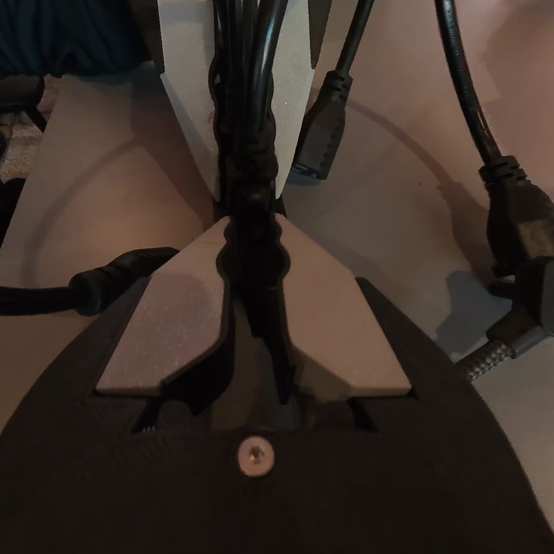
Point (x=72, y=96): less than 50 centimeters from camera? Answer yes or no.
yes
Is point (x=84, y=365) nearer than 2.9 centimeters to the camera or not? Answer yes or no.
no
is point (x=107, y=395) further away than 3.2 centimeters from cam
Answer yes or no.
yes
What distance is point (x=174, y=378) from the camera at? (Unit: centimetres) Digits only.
7
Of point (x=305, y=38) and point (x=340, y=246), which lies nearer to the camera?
point (x=305, y=38)
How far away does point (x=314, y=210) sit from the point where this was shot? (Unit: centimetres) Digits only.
20
